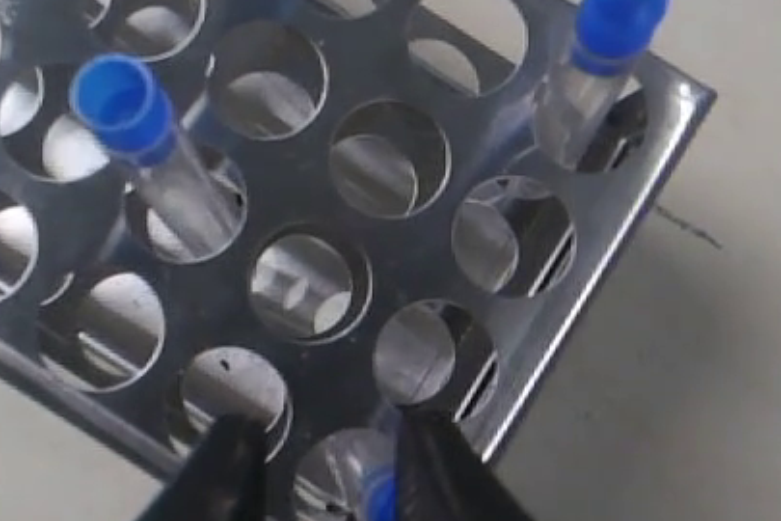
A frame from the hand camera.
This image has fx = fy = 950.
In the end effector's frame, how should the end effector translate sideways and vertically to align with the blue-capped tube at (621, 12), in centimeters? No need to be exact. right by 4 and up by 5
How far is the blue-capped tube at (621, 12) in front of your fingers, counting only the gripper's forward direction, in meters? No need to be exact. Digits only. 0.03
